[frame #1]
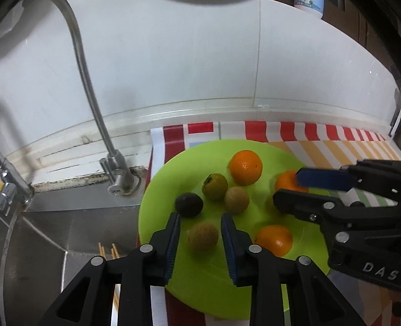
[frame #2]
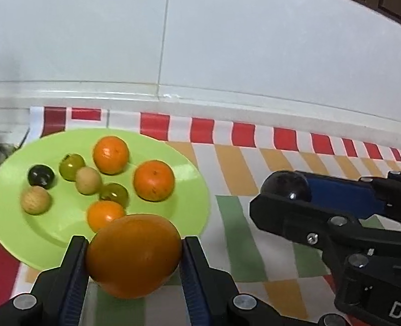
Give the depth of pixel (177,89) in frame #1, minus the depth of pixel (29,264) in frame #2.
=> 4.7 cm.
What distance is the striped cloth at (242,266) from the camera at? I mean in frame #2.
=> About 26.4 cm.
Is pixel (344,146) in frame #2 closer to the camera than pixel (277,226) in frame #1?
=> No.
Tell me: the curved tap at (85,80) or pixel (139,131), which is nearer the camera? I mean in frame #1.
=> The curved tap at (85,80).
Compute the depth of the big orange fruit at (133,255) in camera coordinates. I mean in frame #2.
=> About 10.0 cm.
